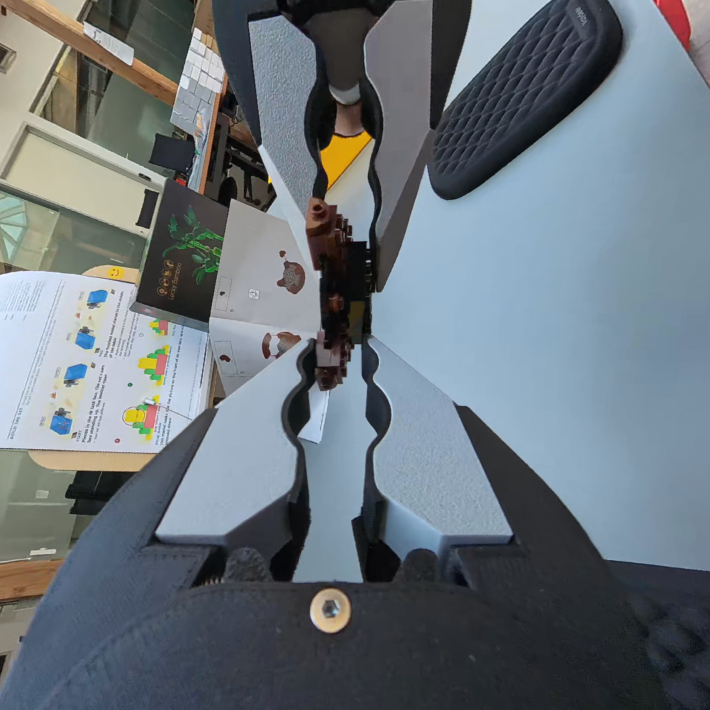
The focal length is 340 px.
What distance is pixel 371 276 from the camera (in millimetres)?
142

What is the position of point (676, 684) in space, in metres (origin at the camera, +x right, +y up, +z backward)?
(0.160, -0.166, -0.169)

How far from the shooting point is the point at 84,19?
5.053 metres

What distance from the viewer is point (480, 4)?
45.3 cm

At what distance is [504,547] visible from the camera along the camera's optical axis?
0.061 metres

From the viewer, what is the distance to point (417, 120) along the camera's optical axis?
137 millimetres

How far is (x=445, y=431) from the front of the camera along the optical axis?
0.087 m

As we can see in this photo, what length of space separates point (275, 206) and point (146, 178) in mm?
5289

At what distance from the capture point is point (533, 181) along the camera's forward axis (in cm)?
33.1

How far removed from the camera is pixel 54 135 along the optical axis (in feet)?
13.965

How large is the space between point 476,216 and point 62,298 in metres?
0.617

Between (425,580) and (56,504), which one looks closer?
(425,580)

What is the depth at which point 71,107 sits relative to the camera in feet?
15.201

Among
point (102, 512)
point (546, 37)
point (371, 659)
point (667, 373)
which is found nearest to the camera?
point (371, 659)

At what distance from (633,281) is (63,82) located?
700.5 cm

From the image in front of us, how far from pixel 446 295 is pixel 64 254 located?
5141 mm

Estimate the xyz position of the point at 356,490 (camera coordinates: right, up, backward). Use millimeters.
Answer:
(1, -168, -412)

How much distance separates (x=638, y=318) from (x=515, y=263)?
11.1 centimetres

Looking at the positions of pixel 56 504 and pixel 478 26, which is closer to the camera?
pixel 478 26

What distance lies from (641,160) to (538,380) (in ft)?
0.567

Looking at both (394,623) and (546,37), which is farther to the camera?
(546,37)

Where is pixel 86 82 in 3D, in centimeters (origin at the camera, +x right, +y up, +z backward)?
(-376.1, 377.5, -487.2)

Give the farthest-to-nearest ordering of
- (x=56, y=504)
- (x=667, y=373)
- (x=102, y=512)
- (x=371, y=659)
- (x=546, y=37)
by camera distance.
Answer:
(x=56, y=504) > (x=546, y=37) > (x=667, y=373) > (x=102, y=512) > (x=371, y=659)
